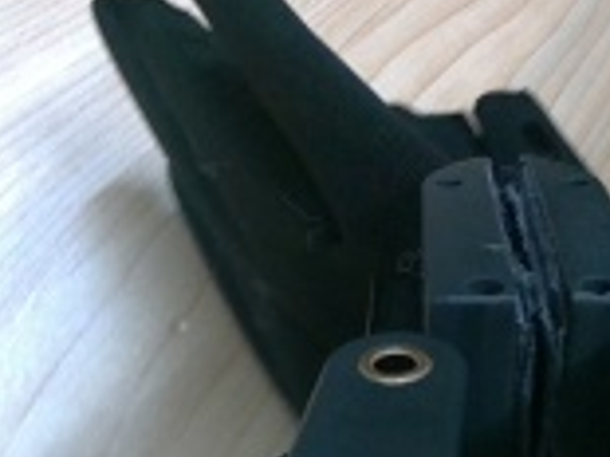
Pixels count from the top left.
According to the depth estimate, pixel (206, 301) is 199 mm from the camera.
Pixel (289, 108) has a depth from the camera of 167 mm.
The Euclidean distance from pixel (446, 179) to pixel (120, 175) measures 122 mm.
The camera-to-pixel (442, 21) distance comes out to 274 mm.
